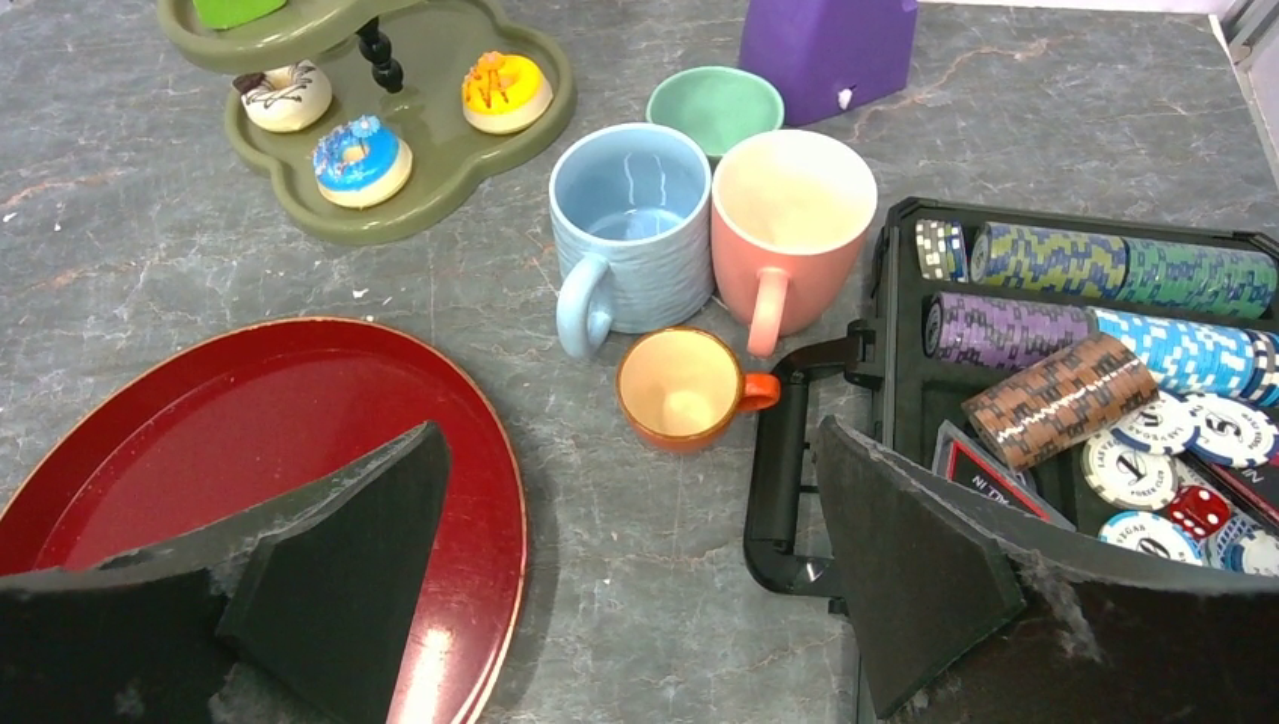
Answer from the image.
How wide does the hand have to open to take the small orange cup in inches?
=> 2.5
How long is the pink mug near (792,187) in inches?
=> 4.3
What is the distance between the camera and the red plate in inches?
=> 16.0
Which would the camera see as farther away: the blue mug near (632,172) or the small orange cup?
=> blue mug
